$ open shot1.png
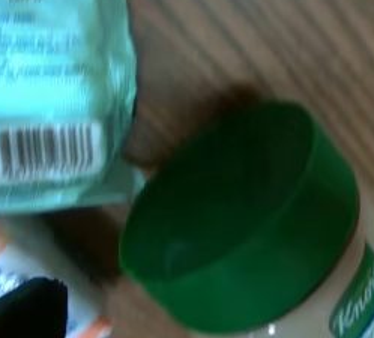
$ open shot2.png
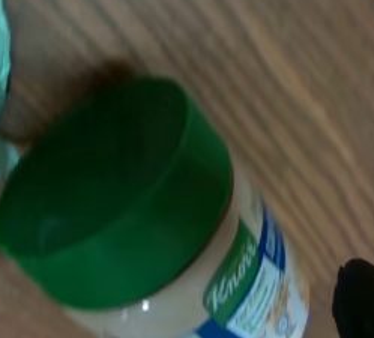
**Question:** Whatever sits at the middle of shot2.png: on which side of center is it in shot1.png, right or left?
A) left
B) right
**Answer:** B

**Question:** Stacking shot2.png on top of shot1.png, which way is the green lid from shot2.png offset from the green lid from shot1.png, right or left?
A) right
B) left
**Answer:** B

